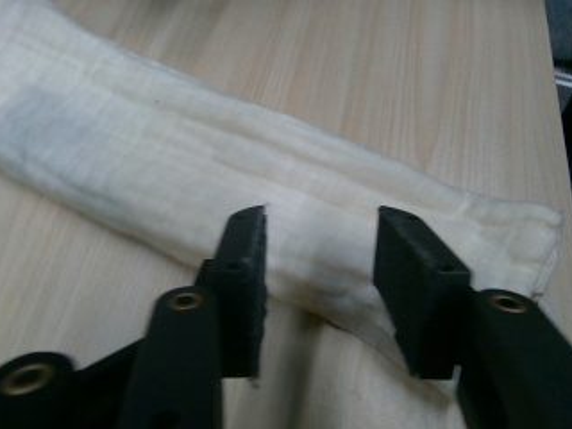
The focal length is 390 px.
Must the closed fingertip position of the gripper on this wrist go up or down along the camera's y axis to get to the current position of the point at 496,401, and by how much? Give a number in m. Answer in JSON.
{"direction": "down", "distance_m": 0.023}

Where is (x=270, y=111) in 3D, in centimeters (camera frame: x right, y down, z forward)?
(-0.7, -4.4, 16.7)

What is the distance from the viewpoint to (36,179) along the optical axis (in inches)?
6.04

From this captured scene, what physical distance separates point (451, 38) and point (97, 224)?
7.88 inches

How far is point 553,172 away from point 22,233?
227mm

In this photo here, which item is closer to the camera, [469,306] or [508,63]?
[469,306]

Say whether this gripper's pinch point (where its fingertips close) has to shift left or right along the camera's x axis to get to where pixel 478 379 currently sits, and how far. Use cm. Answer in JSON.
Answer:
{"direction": "right", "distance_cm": 2.4}

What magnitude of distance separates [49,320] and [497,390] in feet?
0.454

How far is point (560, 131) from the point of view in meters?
0.187

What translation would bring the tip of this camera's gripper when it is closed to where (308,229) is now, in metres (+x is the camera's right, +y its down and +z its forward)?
(-0.002, -0.002, 0.031)

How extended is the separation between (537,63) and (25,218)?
257 mm

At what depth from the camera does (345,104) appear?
7.29 inches

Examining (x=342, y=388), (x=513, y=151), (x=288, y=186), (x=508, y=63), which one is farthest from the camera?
(x=508, y=63)

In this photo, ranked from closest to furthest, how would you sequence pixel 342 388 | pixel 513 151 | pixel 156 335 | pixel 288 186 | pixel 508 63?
pixel 156 335
pixel 342 388
pixel 288 186
pixel 513 151
pixel 508 63

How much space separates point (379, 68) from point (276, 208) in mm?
99

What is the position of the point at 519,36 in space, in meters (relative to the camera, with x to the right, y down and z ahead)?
(0.130, -0.099, 0.214)

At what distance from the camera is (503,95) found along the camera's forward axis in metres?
0.195

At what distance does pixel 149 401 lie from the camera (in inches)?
1.93

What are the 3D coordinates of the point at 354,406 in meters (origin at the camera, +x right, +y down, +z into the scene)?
(0.023, 0.065, 0.130)

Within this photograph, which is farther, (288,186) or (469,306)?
(288,186)

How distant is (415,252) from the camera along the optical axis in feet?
0.261

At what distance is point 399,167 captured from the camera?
16.1cm

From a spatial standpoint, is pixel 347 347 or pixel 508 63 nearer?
pixel 347 347

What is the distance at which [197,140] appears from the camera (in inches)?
6.36

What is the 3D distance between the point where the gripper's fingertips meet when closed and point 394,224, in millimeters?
26

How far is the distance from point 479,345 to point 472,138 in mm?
141

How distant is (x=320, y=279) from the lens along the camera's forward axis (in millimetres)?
139
